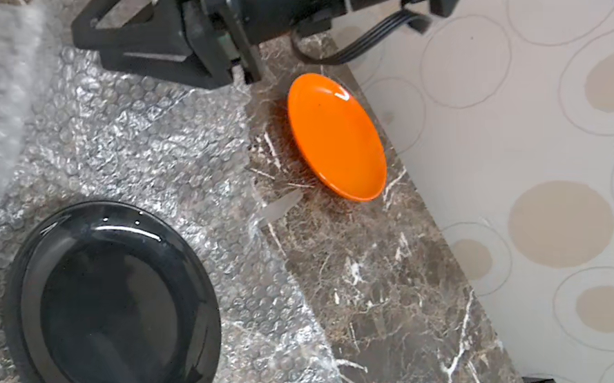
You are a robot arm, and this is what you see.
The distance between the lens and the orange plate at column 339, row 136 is fifty-seven centimetres.
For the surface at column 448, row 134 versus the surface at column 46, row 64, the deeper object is the surface at column 448, row 134.
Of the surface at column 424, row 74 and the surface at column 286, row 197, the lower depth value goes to the surface at column 286, row 197.
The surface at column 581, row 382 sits seventy centimetres from the camera.
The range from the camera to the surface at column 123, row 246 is thirty-one centimetres.
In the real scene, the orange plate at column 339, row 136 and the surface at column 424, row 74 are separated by twenty-one centimetres, point to point.
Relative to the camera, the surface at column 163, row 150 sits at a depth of thirty-eight centimetres.
